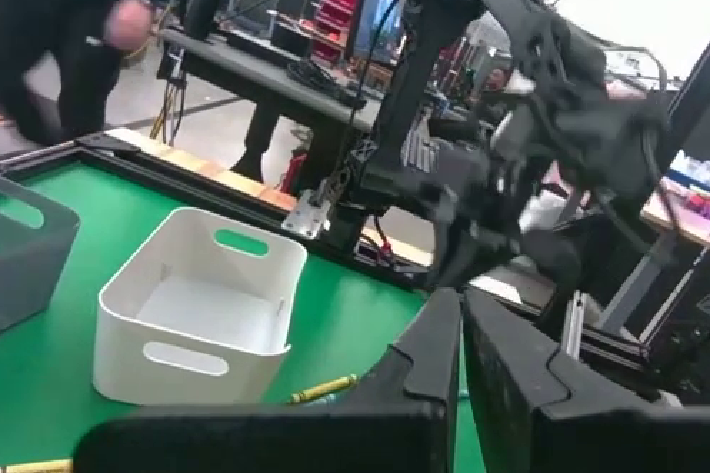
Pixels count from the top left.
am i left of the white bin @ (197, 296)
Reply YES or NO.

NO.

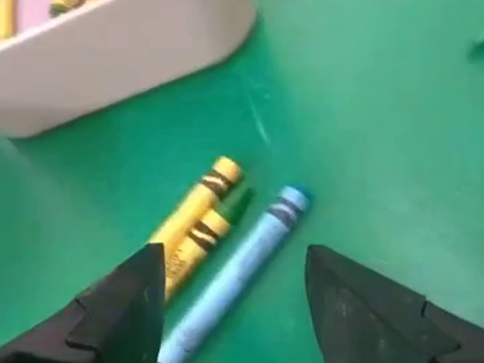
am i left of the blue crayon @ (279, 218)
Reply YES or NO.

YES.

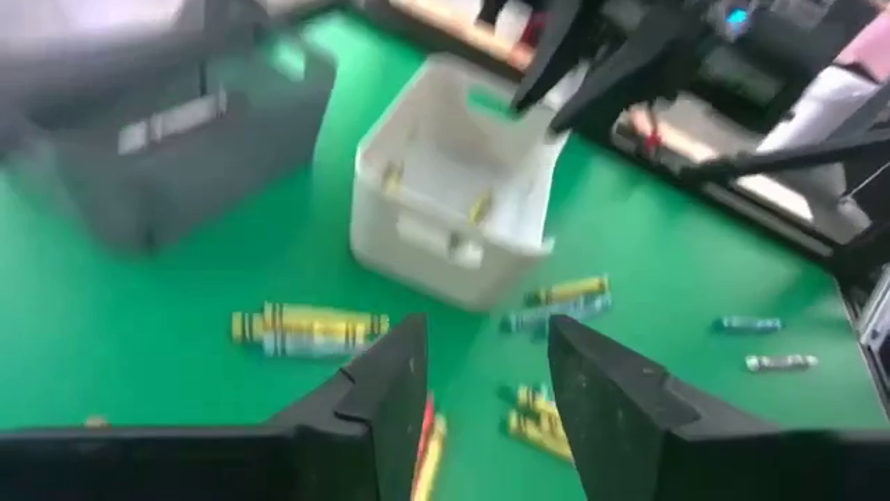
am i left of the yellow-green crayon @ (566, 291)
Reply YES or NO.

YES.

